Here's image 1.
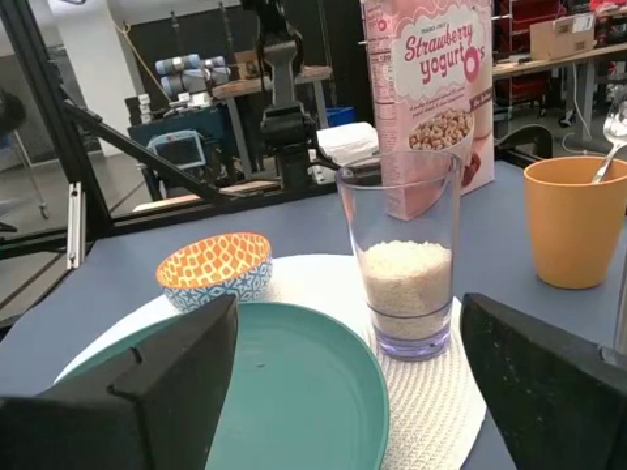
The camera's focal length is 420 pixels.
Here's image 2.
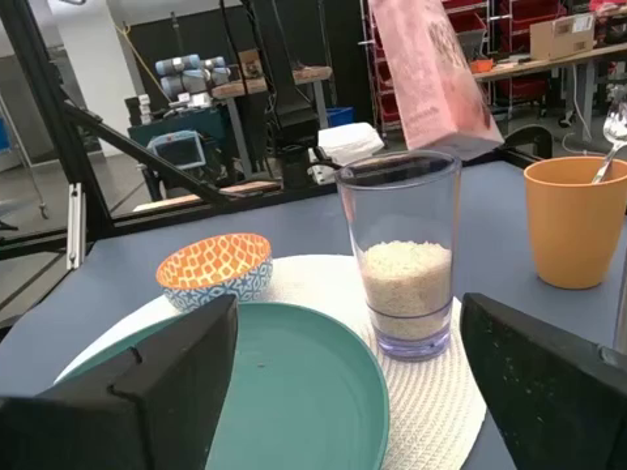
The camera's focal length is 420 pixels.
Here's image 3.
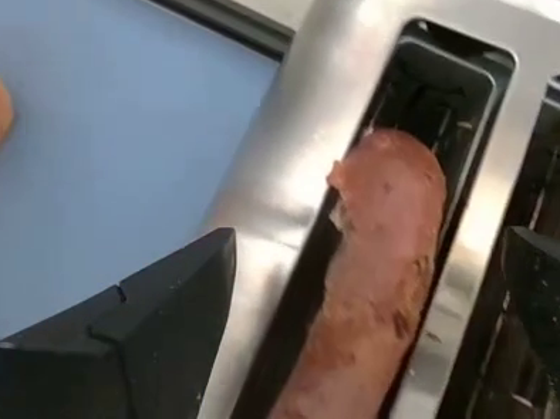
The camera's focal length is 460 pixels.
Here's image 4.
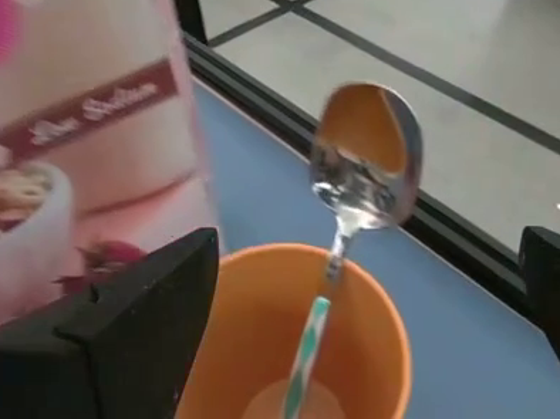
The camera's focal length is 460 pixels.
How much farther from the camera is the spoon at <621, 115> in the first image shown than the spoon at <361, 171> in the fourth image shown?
21.3 centimeters
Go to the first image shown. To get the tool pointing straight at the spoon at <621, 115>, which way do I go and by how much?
Right by 25.2 centimeters, up by 2.8 centimeters
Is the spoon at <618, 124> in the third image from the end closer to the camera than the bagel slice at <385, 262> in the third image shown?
No
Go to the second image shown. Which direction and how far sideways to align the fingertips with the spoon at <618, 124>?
Right by 25.2 centimeters
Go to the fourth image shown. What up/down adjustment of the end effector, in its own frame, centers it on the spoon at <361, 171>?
Up by 0.5 centimeters
